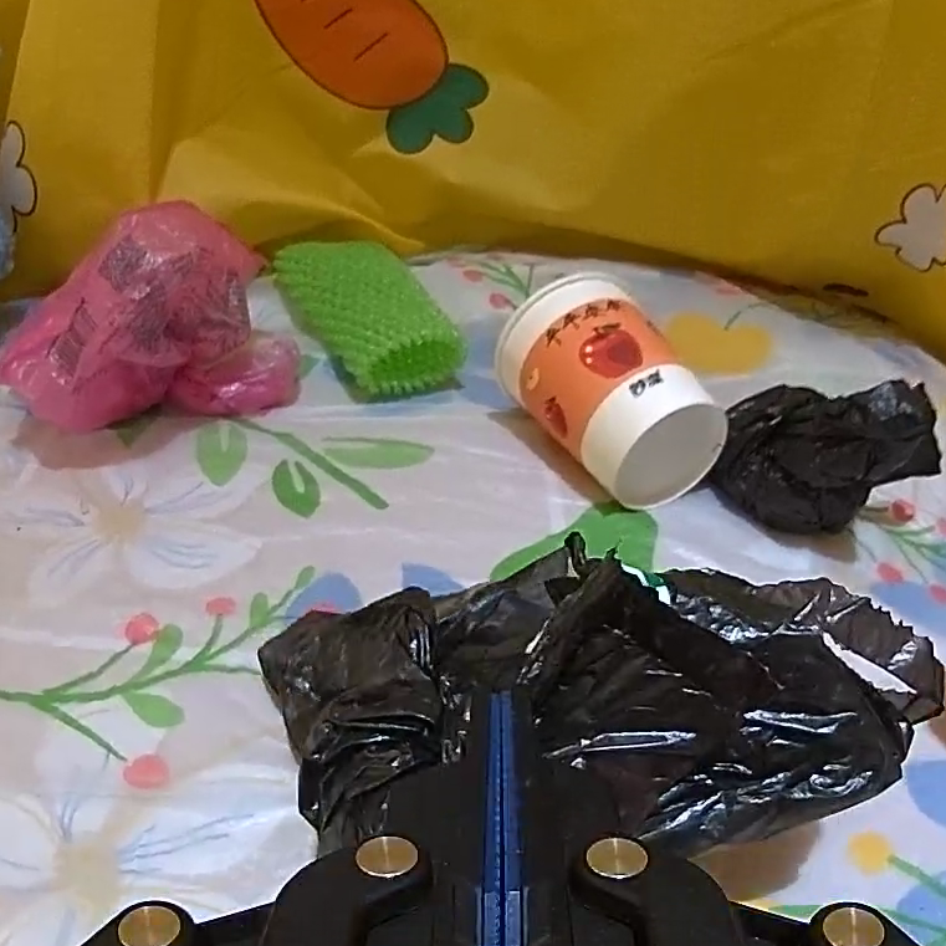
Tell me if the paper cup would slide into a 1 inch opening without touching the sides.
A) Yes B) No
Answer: B
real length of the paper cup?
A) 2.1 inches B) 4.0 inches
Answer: B
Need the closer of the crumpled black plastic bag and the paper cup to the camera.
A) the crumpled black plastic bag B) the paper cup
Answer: A
